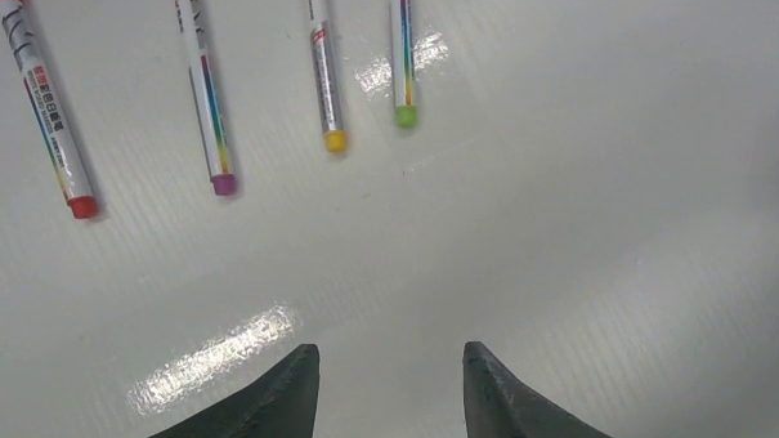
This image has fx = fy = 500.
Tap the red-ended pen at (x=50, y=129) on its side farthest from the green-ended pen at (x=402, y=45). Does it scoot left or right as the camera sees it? Right
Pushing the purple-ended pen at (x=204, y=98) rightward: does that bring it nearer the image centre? Yes
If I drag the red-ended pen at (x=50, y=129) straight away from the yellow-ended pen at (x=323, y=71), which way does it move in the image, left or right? Left
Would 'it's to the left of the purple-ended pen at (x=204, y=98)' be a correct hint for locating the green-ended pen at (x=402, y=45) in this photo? No
